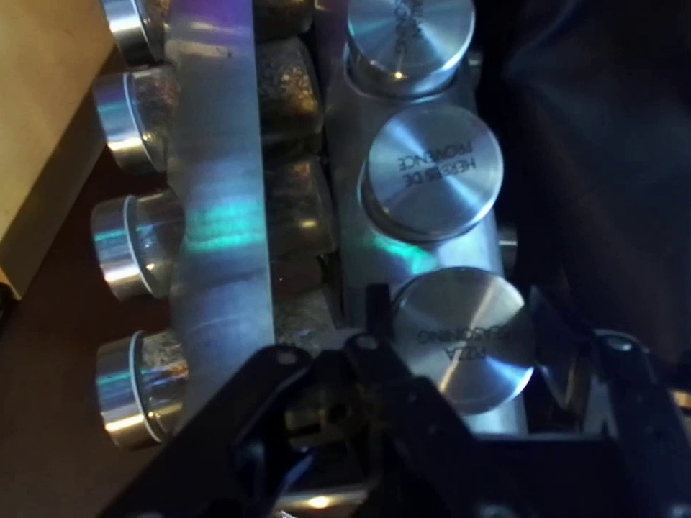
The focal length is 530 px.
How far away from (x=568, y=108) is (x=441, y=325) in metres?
0.17

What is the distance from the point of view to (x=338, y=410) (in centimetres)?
11.9

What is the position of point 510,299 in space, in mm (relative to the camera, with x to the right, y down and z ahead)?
(48, 12, 153)

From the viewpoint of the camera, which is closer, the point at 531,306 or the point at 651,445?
the point at 651,445

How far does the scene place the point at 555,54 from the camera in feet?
0.89

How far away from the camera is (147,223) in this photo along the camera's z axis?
0.19m

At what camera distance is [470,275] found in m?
0.15

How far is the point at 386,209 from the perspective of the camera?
0.17m

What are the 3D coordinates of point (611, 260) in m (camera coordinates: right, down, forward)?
(0.123, 0.000, 0.239)

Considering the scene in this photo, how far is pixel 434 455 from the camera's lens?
8.1 centimetres

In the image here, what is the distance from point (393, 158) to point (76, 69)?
9.21 inches

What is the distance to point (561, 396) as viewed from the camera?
13.9 cm

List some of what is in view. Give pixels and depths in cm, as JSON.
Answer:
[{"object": "rack jar", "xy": [451, 363], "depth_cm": 14.9}]

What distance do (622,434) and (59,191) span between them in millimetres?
348

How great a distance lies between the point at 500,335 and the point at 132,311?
0.991 feet

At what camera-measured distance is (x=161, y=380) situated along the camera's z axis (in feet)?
0.66

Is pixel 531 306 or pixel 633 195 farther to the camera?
pixel 633 195
